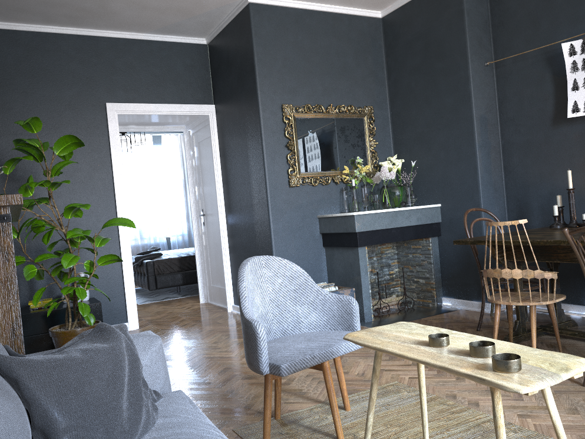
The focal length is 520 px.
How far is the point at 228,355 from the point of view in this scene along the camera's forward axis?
3877mm

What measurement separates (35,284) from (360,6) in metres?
4.12

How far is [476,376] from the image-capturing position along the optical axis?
1.33m

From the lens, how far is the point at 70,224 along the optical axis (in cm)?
502

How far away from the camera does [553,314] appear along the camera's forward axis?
311 centimetres

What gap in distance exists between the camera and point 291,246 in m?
4.86

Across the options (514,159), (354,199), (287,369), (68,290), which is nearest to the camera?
(287,369)

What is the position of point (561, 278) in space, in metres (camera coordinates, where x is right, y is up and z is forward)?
(2.18, -0.48, 4.23)

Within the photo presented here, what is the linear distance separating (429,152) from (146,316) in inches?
141

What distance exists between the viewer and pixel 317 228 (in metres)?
5.00

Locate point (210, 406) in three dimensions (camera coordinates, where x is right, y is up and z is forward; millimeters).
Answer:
(-447, -1019, 2836)

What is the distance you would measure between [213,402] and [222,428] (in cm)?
40

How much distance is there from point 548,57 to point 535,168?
0.89 m

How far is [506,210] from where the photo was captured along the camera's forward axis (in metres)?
4.65

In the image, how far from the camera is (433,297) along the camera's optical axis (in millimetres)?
4968

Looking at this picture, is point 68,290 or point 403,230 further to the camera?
point 403,230

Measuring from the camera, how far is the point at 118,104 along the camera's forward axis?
524 cm

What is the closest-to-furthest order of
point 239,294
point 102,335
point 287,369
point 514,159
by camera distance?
point 102,335 < point 287,369 < point 239,294 < point 514,159

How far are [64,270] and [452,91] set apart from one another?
3971 millimetres

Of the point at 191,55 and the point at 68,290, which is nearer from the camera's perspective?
the point at 68,290

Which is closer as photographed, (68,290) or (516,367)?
(516,367)

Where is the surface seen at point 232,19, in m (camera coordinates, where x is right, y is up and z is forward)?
(-0.58, 1.94, 5.11)

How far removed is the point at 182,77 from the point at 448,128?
2801 millimetres
